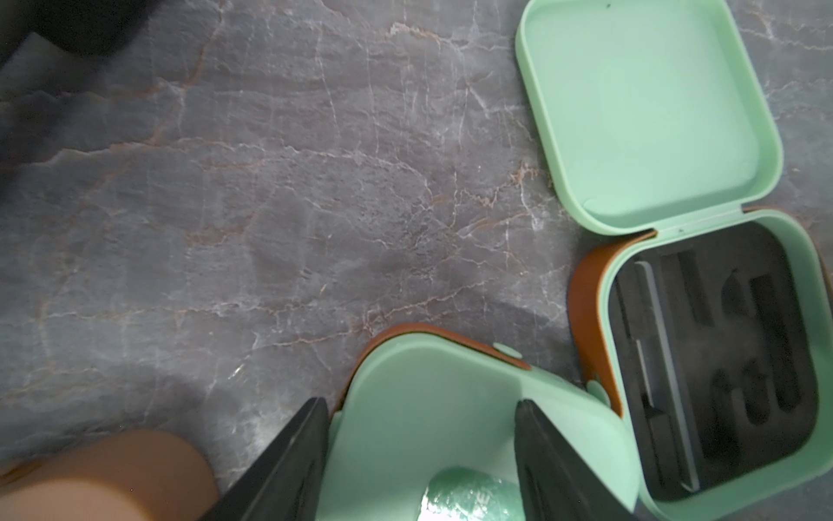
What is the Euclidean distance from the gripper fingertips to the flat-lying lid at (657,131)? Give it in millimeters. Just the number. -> 148
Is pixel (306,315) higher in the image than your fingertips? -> yes
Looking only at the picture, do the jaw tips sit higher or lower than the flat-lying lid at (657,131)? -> lower
